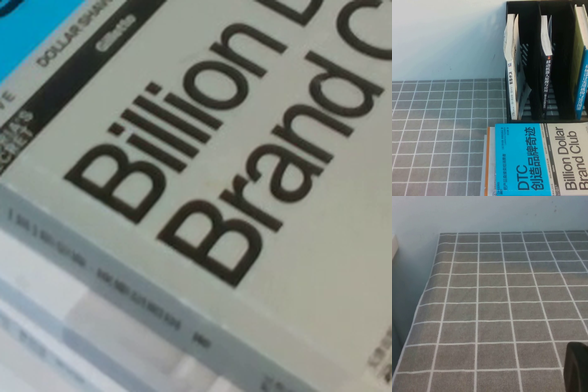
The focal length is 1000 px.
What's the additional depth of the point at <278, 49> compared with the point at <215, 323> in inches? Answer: About 1.8 in.
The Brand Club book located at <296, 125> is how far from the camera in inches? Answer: About 10.3 in.
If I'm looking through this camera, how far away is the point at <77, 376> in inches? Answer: About 10.1 in.
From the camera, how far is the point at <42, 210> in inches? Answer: About 9.4 in.
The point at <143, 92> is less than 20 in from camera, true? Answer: Yes.
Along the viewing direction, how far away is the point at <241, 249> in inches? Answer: About 9.4 in.
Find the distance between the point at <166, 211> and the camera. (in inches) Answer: About 9.5 in.
